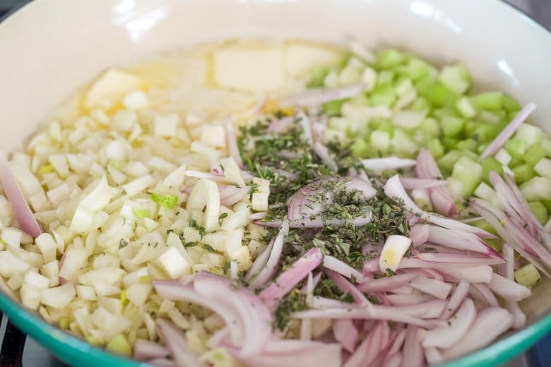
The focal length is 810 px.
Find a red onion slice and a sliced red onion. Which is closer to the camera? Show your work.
Red onion slice: pixel (321, 96), depth ≈ 36.9 cm
Sliced red onion: pixel (367, 315), depth ≈ 27.5 cm
Comparison: 27.5 < 36.9
Closer to the camera: sliced red onion
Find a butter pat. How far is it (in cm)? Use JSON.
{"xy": [249, 68], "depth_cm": 38.1}
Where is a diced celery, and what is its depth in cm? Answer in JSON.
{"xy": [467, 174], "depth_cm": 32.9}
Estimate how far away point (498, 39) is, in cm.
35.4
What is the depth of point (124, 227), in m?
0.297
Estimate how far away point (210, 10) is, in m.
0.383
